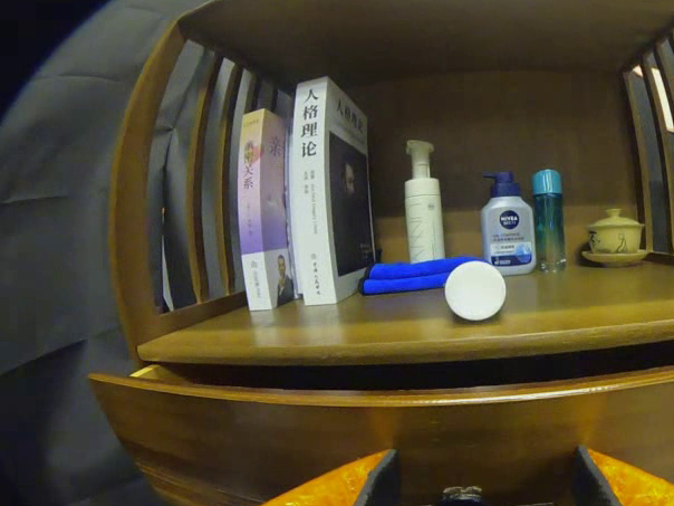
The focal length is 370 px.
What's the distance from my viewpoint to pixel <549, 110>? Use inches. It's 17.7 inches away.
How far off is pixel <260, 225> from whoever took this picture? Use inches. Around 14.4 inches.
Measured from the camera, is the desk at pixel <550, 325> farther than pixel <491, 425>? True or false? true
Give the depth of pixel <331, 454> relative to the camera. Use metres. I'd estimate 0.139 metres.
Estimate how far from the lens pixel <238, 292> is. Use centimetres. About 41.5 centimetres from the camera.
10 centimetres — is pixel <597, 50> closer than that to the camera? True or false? false
